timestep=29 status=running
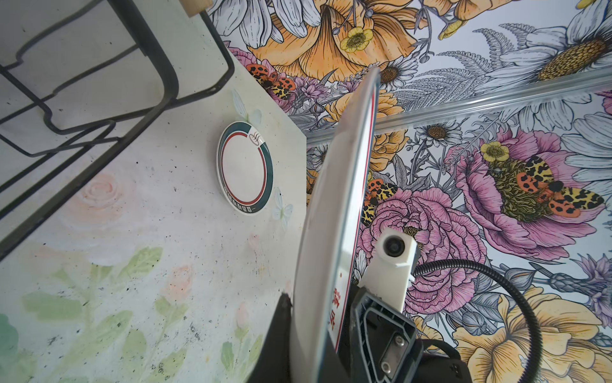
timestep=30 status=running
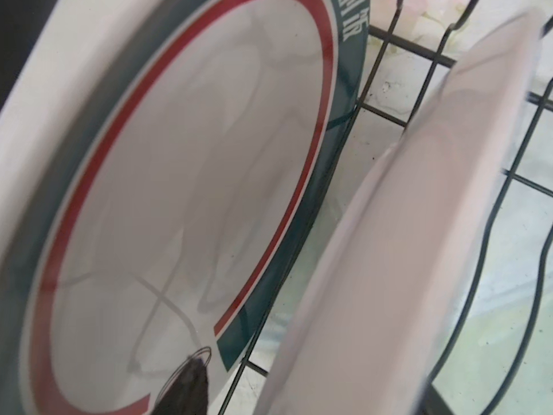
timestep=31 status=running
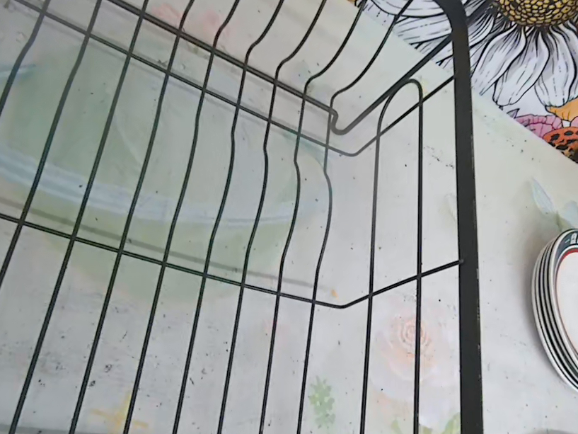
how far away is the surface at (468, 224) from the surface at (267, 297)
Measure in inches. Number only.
6.3
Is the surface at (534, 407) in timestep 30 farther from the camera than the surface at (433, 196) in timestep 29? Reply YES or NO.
NO
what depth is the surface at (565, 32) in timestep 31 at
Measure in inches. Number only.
20.2
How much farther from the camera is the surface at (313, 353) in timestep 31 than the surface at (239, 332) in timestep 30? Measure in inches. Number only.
6.6
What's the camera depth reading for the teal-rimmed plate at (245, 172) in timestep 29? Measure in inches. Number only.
18.0
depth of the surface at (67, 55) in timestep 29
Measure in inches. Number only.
8.7
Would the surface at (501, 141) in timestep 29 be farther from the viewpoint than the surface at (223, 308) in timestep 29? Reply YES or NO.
YES
